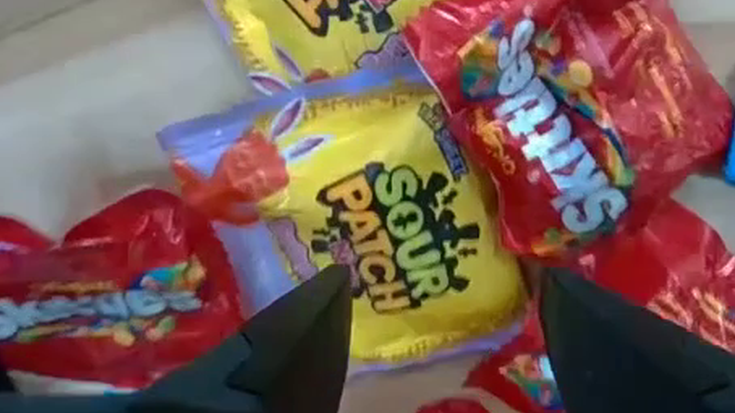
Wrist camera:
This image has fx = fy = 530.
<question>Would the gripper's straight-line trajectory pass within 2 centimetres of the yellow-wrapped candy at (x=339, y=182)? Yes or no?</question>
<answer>No.</answer>
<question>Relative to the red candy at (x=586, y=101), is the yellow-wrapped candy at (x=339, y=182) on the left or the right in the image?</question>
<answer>Left.</answer>
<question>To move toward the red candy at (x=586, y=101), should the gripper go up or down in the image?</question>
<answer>Up.</answer>
